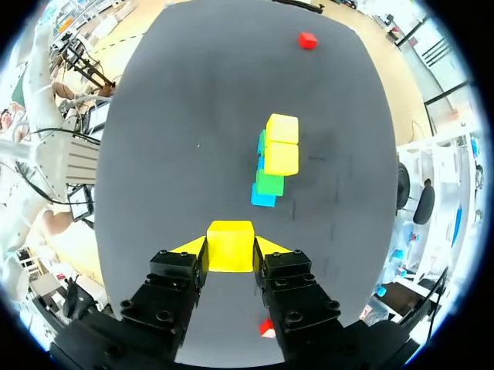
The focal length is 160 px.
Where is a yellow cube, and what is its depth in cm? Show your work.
Pixel: (280, 156)
Opposite edges: (281, 142), (281, 175)
Size in pixels = 175 - 142 = 33 px
Real size ~ 3.2 cm
Distance from the camera = focal length * real size / size in pixels = 160 * 3.2 / 33 = 15.5 cm
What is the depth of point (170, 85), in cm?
25.1
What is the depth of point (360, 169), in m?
0.243
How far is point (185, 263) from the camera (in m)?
0.066
